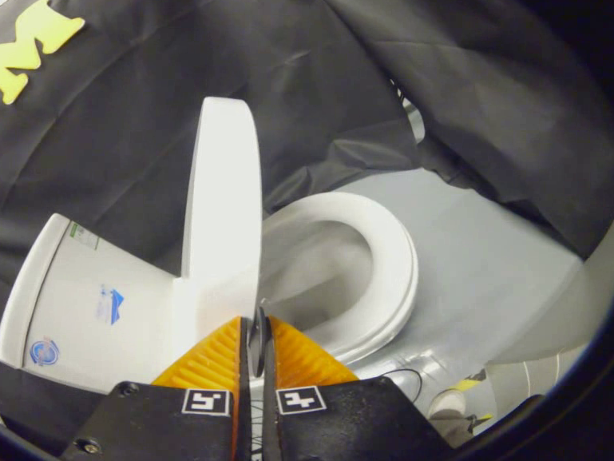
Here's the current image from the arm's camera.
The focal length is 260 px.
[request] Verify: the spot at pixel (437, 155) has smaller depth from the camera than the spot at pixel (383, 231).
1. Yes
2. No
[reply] 2
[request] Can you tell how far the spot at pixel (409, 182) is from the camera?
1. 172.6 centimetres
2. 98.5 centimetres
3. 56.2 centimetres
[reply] 2
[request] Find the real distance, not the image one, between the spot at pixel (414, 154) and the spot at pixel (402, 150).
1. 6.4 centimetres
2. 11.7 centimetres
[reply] 1
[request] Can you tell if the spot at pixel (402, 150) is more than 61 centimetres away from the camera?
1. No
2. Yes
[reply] 2
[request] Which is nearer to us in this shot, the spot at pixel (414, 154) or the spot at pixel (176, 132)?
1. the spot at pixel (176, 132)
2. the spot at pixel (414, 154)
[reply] 1
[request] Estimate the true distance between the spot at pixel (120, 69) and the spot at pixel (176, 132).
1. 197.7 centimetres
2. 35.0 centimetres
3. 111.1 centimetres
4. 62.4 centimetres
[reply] 2
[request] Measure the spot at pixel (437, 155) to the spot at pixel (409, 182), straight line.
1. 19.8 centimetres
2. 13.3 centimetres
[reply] 1
